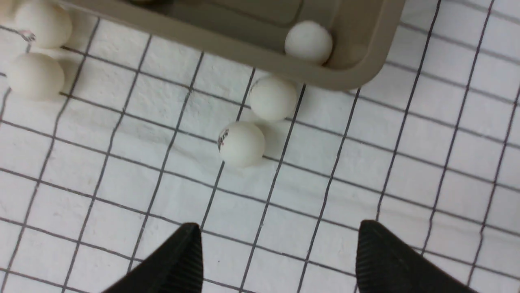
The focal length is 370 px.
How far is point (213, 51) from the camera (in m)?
0.241
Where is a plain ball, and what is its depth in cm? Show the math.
Pixel: (309, 38)
Opposite edges: (287, 34), (332, 48)
Apparent size = √((332 - 287)² + (48 - 34)²) = 47 px
True size ≈ 3.9 cm
Distance from the camera = focal length · true size / apparent size = 370 · 3.9 / 47 = 30.7 cm
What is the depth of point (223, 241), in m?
0.318
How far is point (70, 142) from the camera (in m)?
0.316
